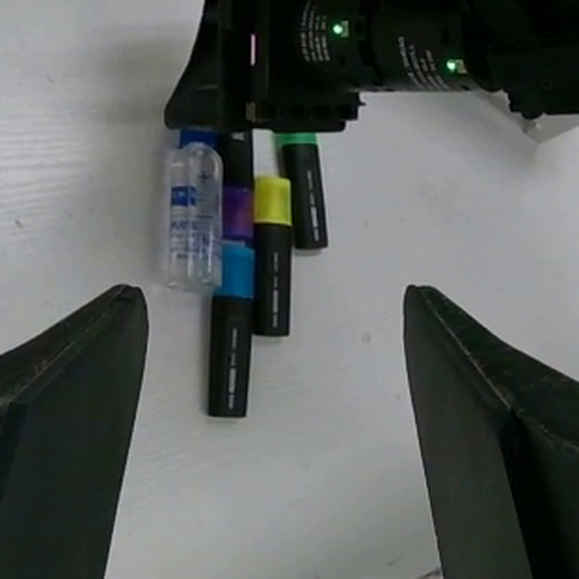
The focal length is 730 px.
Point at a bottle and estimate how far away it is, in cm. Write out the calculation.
Location: (192, 209)
Edges: (169, 210), (221, 211)
Span in pixels = sqrt((221 - 169)^2 + (211 - 210)^2) = 52 px
Physical span: about 3.2 cm
Depth = focal length * physical span / span in pixels = 730 * 3.2 / 52 = 44.9 cm
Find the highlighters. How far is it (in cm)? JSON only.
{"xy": [274, 246], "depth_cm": 47.2}
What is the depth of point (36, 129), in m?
0.432
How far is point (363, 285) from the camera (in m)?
0.515
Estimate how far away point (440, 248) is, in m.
0.558
